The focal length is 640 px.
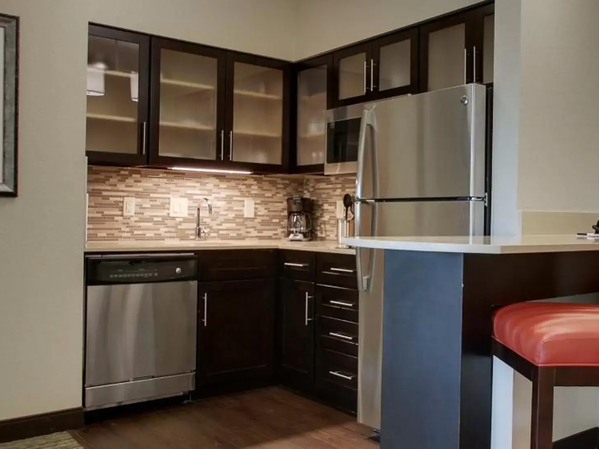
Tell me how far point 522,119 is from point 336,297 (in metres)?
1.46

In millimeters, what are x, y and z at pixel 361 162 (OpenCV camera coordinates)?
(336, -330, 3321)

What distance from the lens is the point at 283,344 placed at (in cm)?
397

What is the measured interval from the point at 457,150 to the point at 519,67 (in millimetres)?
453

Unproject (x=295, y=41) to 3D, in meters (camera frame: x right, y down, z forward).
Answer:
(-0.01, -1.32, 4.56)

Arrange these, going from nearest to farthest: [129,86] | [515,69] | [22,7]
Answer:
[515,69], [22,7], [129,86]

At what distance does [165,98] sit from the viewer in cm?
391

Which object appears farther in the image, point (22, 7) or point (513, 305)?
point (22, 7)

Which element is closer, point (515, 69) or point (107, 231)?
point (515, 69)

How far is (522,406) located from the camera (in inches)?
102

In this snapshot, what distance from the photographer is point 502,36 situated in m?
2.69

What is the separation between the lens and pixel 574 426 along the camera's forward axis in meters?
2.77

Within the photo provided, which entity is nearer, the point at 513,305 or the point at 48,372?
the point at 513,305

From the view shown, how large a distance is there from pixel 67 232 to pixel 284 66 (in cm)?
193

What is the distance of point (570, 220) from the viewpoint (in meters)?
2.77

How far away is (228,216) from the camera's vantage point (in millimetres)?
4486

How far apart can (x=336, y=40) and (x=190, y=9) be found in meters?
0.95

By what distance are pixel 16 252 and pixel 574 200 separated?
2.63 meters

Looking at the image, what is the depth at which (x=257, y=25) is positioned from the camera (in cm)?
437

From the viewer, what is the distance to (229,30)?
423cm

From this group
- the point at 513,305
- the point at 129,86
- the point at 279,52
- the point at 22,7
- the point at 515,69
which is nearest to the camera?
the point at 513,305

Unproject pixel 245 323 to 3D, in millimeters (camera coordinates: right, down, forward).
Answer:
(-306, 588, 3875)

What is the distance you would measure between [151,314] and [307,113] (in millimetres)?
1706
